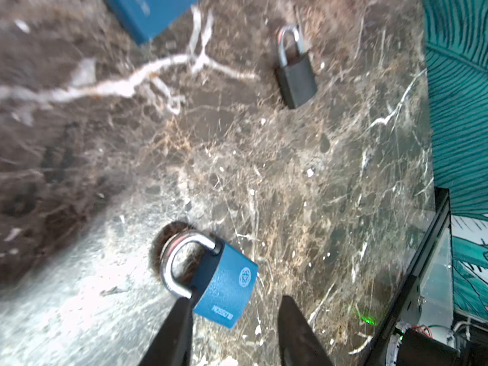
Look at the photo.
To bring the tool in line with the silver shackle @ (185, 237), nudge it left.
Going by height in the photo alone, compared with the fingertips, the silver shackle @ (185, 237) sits higher.
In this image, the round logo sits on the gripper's right.
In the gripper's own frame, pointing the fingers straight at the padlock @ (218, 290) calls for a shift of 5 millimeters left and 42 millimeters down.
